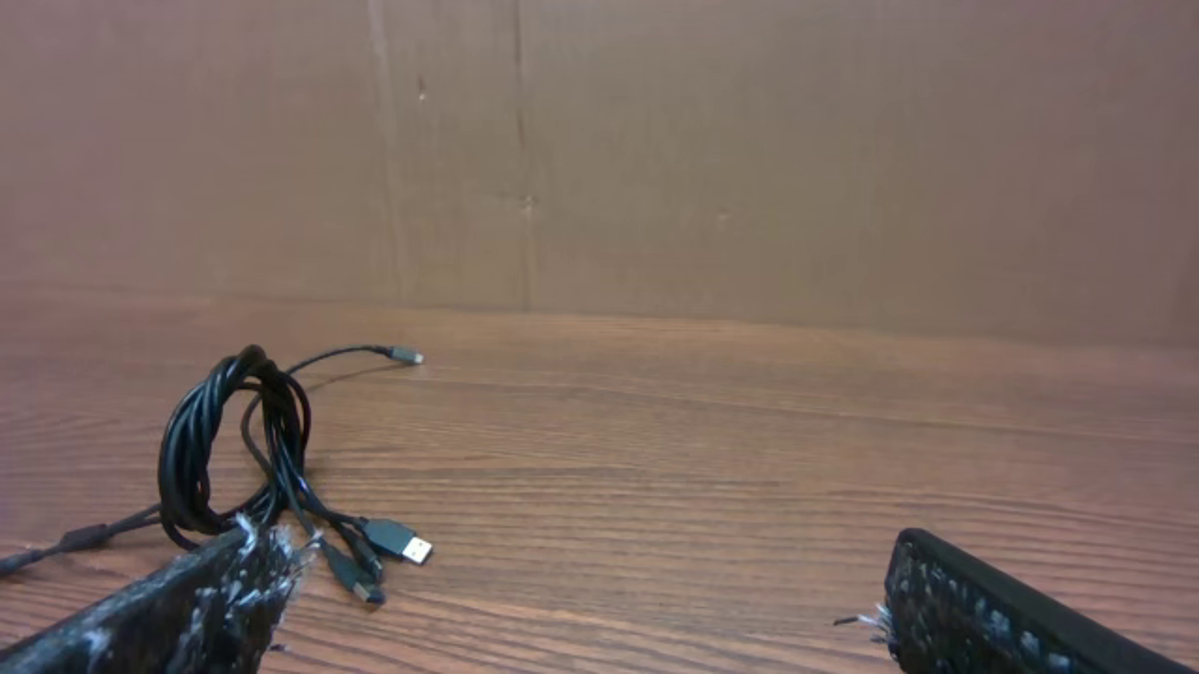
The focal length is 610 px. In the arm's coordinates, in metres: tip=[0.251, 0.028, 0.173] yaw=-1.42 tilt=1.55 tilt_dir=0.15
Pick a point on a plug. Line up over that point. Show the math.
Plug: pixel (394, 540)
Spot straight below the gripper: below the image
Gap right in the image ≈ -0.114 m
Gap up in the image ≈ 0.185 m
Image right, in the arm's axes = (cos(yaw), sin(yaw)) = (cos(-1.42), sin(-1.42)) = (0.150, -0.989)
Image up, in the arm's axes = (-sin(yaw), cos(yaw)) = (0.989, 0.150)
Move = gap right × image right + gap up × image up = -0.114 × (0.150, -0.989) + 0.185 × (0.989, 0.150) = (0.166, 0.140) m
Goal = tip + move = (0.251, 0.028) + (0.166, 0.140) = (0.417, 0.168) m
Distance to move = √(0.166² + 0.140²) = 0.217 m
Lined up already (within 0.02 m)? 0.217 ≥ 0.02, so no
